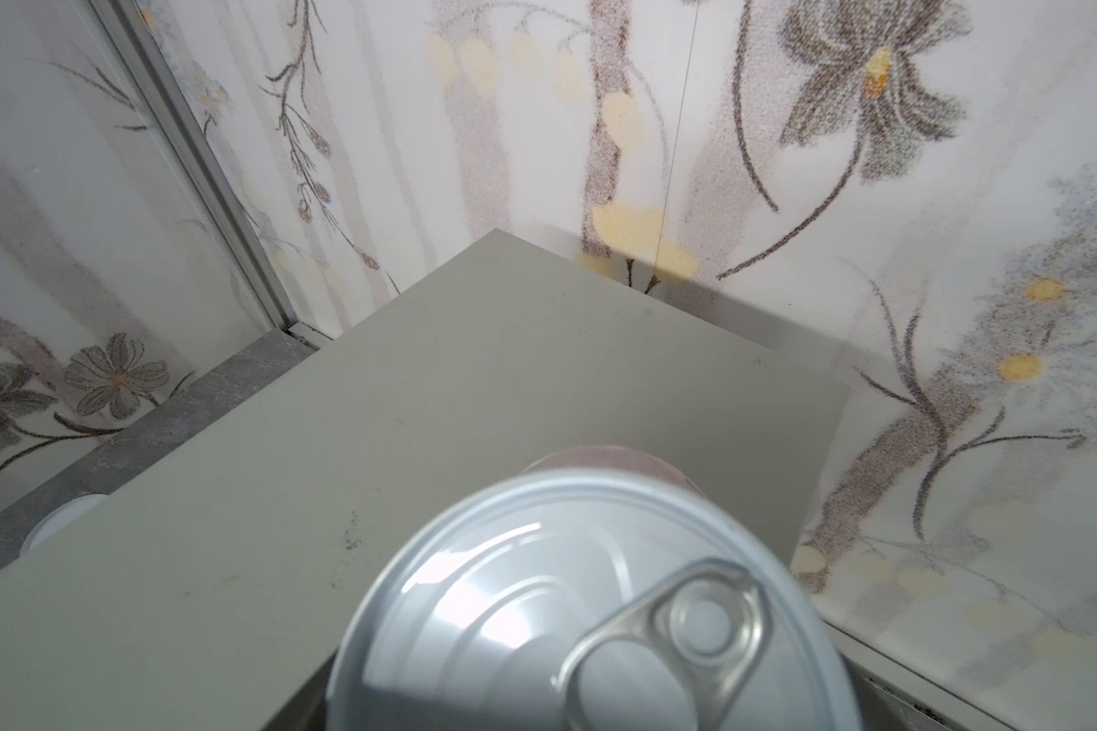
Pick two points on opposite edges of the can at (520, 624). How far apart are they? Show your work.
Actual size ≈ 6.7 cm
Opposite edges: (350, 624), (821, 624)
Apparent size = 821 − 350 = 471 px
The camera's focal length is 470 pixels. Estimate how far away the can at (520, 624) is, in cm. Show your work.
Distance from the camera = focal length × actual size ÷ apparent size = 470 × 6.7 ÷ 471 = 6.7 cm
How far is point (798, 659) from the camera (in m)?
0.063
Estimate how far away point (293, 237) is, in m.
0.619
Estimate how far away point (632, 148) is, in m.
0.317
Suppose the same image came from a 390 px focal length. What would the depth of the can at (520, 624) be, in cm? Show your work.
Distance from the camera = focal length × actual size ÷ apparent size = 390 × 6.7 ÷ 471 = 5.5 cm
